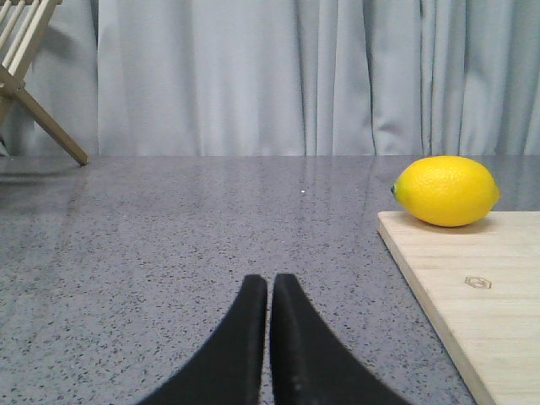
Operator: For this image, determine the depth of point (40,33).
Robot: I'd say 0.573 m.
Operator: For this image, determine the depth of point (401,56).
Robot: I'd say 0.678 m.
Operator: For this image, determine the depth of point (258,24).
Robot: I'd say 0.669 m.
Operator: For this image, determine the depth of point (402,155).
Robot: I'd say 0.731 m.
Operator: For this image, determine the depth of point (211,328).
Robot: I'd say 0.277 m.
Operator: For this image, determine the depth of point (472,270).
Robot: I'd say 0.313 m.
